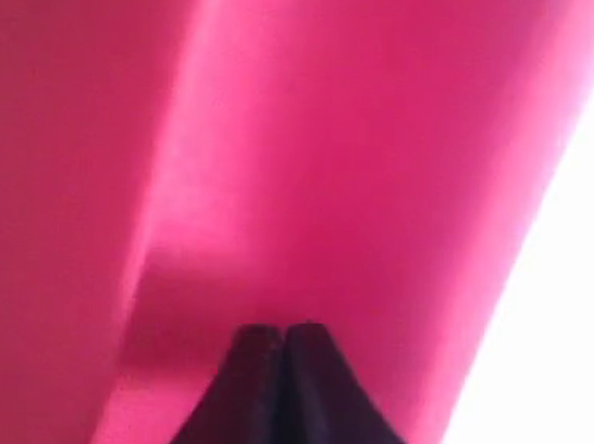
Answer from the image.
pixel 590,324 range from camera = 14.3 cm
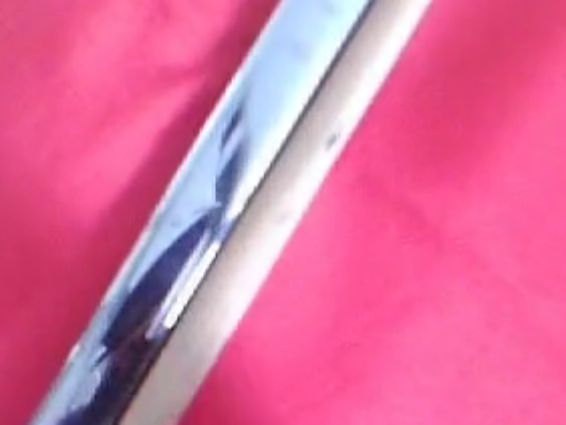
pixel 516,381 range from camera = 13.6 cm
